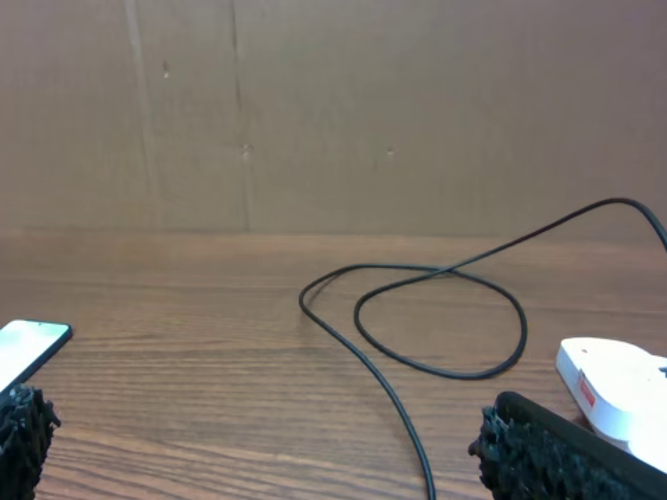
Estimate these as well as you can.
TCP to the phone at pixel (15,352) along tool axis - 26.2cm
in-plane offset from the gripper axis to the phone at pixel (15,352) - 23.8cm left, 18.8cm down
